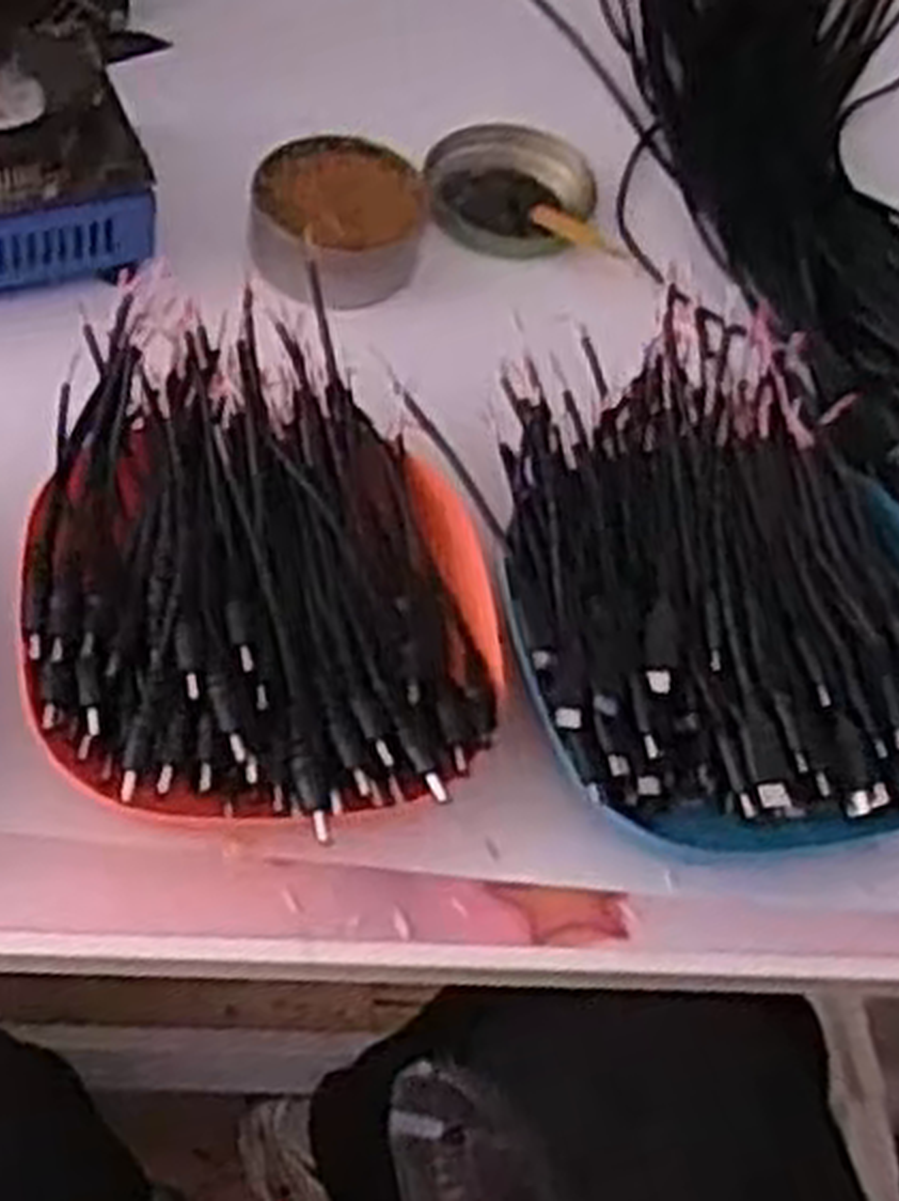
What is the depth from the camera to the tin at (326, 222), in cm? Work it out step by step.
Edge pixels: (248, 222), (427, 222)
Physical span across the line of sight ≈ 6.6 cm
Span in pixels = 427 − 248 = 179 px
Focal length ≈ 1560 px
Depth = focal length × physical span ÷ span in pixels = 1560 × 6.6 ÷ 179 = 57.5 cm
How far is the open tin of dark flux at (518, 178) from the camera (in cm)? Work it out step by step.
Edge pixels: (426, 188), (597, 188)
Physical span across the line of sight ≈ 6.8 cm
Span in pixels = 597 − 426 = 171 px
Depth = focal length × physical span ÷ span in pixels = 1560 × 6.8 ÷ 171 = 62.0 cm
